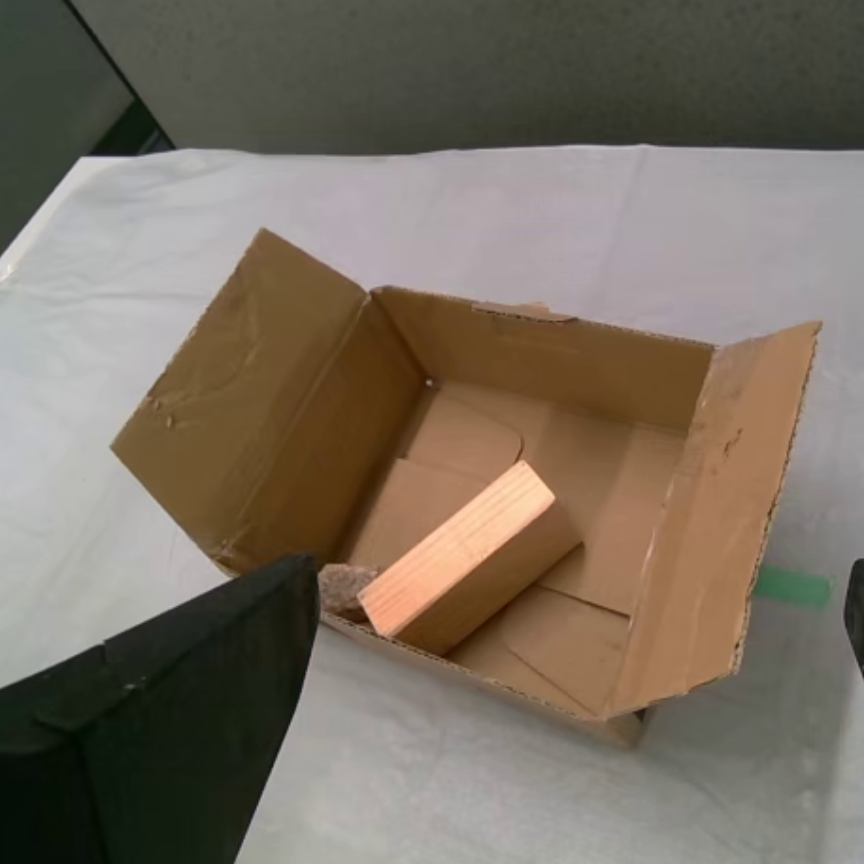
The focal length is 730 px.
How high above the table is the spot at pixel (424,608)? 2.5 in.
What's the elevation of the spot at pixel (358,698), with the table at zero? 0.0 in.
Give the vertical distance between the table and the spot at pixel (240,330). 6.1 in.
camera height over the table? 16.7 in.
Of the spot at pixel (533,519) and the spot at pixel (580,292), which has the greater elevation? The spot at pixel (533,519).
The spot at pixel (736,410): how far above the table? 5.1 in.
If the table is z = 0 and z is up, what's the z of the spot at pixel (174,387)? 6.5 in.
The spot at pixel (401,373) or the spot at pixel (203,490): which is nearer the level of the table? The spot at pixel (401,373).
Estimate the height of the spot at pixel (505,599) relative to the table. 0.6 in.
